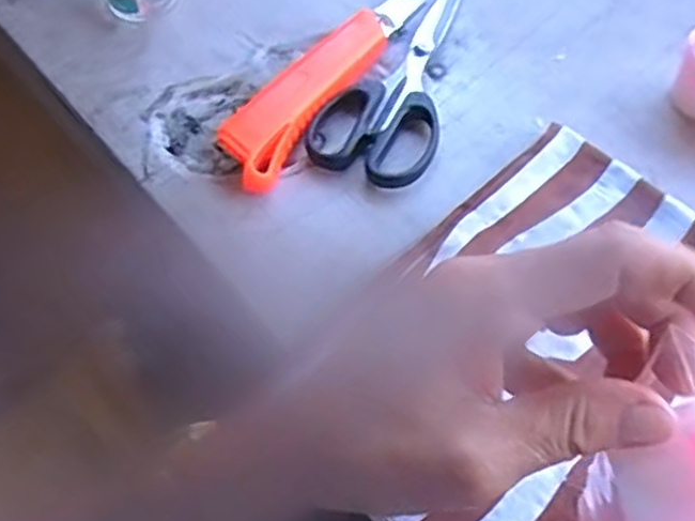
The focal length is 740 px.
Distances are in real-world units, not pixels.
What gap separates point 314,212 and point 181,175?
0.240ft

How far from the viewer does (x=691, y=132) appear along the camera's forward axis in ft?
1.20

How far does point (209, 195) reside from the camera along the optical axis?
0.37 m

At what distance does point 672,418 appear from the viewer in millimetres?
189

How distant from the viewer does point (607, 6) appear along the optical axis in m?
0.41

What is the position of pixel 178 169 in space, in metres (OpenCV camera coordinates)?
(-0.086, -0.047, 0.378)

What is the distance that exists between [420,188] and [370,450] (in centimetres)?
18.4

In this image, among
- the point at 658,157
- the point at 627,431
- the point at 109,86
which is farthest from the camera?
the point at 109,86

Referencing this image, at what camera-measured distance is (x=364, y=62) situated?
15.40 inches

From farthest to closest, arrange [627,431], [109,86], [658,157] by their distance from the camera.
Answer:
[109,86] > [658,157] > [627,431]

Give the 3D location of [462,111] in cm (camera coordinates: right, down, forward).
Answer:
(6.0, -7.7, 37.7)

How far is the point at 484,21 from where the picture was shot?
40.6 centimetres

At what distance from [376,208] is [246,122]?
0.08 meters

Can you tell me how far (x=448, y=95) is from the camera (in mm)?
381

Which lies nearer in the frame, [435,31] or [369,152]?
[369,152]

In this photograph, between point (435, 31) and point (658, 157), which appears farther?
point (435, 31)

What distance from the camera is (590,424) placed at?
0.19m

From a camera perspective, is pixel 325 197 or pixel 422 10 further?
pixel 422 10

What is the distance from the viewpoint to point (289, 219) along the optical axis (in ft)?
1.18

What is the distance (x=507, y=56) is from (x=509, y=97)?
30mm

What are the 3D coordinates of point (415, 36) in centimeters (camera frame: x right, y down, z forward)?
(3.8, -12.3, 39.8)

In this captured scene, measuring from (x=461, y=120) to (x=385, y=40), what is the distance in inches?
2.64
